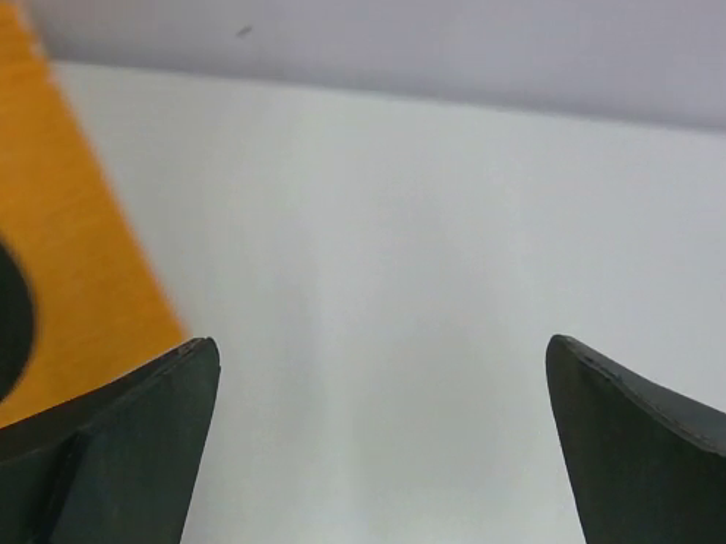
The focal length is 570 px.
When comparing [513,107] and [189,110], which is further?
[513,107]

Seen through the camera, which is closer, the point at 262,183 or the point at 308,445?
the point at 308,445

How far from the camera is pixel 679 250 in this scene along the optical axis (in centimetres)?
56.2

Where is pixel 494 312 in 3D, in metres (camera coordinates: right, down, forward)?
(0.105, 0.033, 0.458)

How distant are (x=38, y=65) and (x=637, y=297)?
519 mm

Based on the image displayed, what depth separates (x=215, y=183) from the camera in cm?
42.3

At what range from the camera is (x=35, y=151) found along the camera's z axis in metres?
0.380

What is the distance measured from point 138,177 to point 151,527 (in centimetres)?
34.0

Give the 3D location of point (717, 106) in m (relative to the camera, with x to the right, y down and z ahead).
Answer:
(0.363, -0.170, 0.573)

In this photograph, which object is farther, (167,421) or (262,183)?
(262,183)

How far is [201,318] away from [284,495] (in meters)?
0.125

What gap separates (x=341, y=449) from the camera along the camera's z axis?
0.373 m

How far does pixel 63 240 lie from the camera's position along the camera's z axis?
36.6 cm

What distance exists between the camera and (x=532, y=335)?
0.460m

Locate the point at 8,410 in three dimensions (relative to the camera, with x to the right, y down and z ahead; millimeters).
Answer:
(-198, 77, 320)

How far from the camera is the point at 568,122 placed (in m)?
0.567

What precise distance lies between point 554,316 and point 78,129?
0.389 m

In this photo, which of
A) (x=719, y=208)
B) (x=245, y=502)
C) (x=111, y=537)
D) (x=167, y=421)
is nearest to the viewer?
(x=111, y=537)

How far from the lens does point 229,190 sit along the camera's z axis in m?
0.425

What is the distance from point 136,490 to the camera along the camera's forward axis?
103 mm

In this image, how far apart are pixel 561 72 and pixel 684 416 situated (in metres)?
0.467

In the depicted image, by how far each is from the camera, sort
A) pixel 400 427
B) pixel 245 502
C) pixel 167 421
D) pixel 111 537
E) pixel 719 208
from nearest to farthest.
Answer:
pixel 111 537 < pixel 167 421 < pixel 245 502 < pixel 400 427 < pixel 719 208

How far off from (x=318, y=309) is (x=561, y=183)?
0.926 ft
